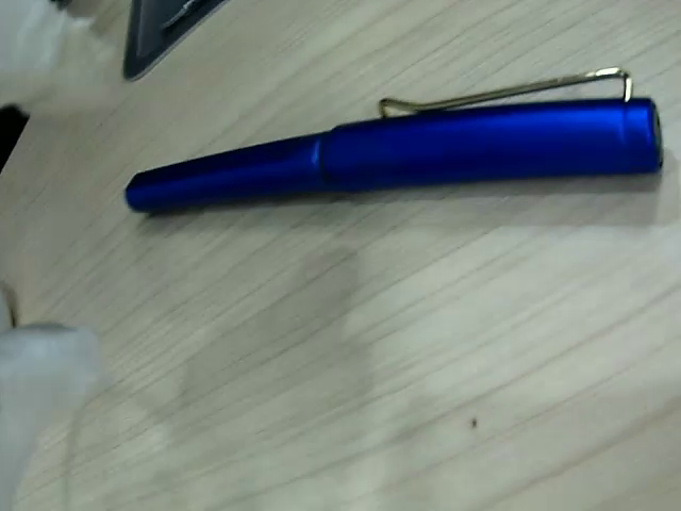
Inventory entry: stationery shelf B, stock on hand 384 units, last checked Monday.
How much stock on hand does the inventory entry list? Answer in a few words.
384 units
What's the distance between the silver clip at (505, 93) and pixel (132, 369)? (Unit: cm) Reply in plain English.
11.0 cm
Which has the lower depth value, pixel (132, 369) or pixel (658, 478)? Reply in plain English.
That's pixel (658, 478).
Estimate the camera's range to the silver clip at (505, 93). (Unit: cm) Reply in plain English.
It's roughly 11.3 cm from the lens.
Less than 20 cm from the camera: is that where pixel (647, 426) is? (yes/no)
yes
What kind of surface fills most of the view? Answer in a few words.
A light wood-grain tabletop
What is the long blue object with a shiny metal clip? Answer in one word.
Pen
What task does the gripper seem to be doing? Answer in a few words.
Reaching to pick up a pen
